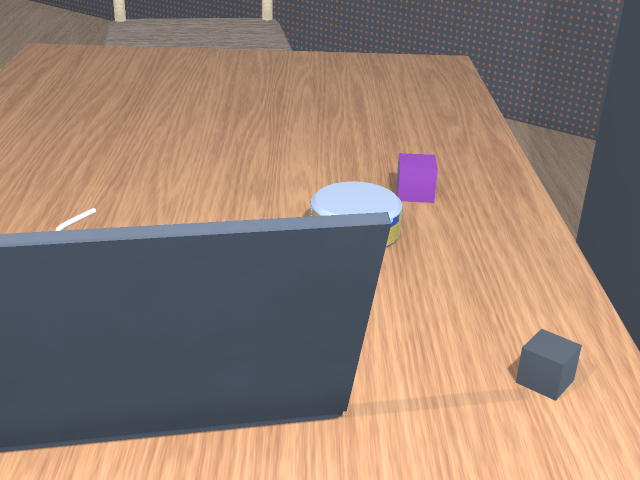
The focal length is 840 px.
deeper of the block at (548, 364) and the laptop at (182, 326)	The block.
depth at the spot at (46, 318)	42.7 cm.
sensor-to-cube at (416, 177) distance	84.1 cm.
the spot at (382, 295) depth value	69.5 cm.
